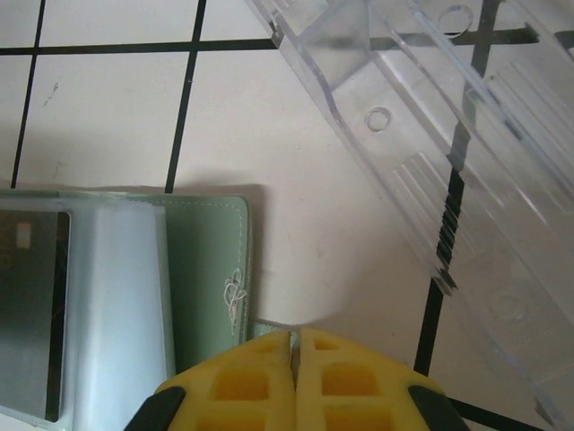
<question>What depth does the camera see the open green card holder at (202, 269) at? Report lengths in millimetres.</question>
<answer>about 127 mm</answer>
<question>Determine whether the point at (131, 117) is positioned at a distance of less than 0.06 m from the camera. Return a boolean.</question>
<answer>false</answer>
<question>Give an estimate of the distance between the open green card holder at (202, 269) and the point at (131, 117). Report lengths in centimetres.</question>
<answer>about 7.3 cm</answer>
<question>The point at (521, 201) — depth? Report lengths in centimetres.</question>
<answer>about 9.0 cm</answer>
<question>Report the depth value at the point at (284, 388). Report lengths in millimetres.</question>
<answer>about 63 mm</answer>
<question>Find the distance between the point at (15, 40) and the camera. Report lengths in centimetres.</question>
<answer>about 18.2 cm</answer>
